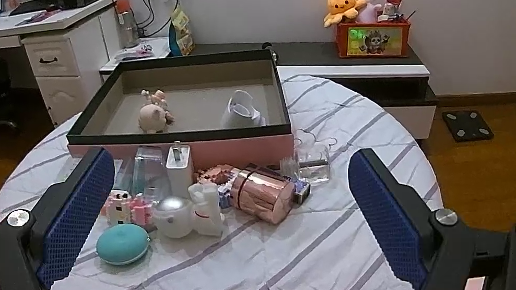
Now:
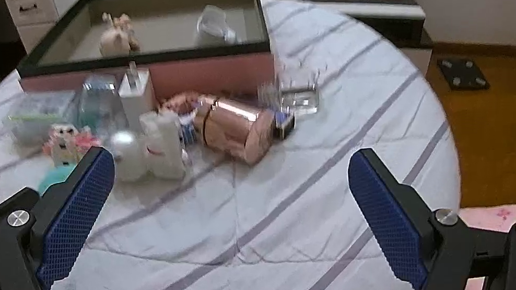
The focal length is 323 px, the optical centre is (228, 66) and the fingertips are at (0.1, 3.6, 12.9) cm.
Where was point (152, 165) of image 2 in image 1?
[196, 225]
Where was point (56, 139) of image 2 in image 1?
[112, 202]
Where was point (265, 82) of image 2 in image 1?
[286, 157]
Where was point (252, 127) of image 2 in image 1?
[277, 193]
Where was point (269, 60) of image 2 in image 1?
[290, 140]
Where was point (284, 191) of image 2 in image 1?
[302, 244]
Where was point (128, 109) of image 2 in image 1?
[173, 179]
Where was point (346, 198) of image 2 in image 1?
[350, 248]
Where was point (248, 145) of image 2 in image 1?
[275, 208]
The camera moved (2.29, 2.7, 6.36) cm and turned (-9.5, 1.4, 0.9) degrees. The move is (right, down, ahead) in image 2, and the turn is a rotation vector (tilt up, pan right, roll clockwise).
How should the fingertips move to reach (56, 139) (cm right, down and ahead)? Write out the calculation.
Match in image 1: (112, 202)
Lens distortion: too large to triangulate
Depth by eye ≈ 23.4 cm
Right of the camera ≈ -14.2 cm
Down from the camera ≈ 6.0 cm
From the fingertips = (right, down, depth) - fingertips = (-14.2, 6.0, 23.4) - (0.1, 3.6, 12.9) = (-14.3, 2.4, 10.5) cm
If I closed now, would that point be between the fingertips? no
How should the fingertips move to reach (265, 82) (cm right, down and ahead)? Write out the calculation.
Match in image 1: (286, 157)
Lens distortion: too large to triangulate
Depth by eye ≈ 30.6 cm
Right of the camera = (x - centre x) · depth / focal length = (265 - 228) · 30.6 / 323 = 3.5 cm
Down from the camera = (y - centre y) · depth / focal length = (82 - 66) · 30.6 / 323 = 1.5 cm
From the fingertips = (right, down, depth) - fingertips = (3.5, 1.5, 30.6) - (0.1, 3.6, 12.9) = (3.4, -2.1, 17.7) cm
If I closed now, would that point be between the fingertips? no
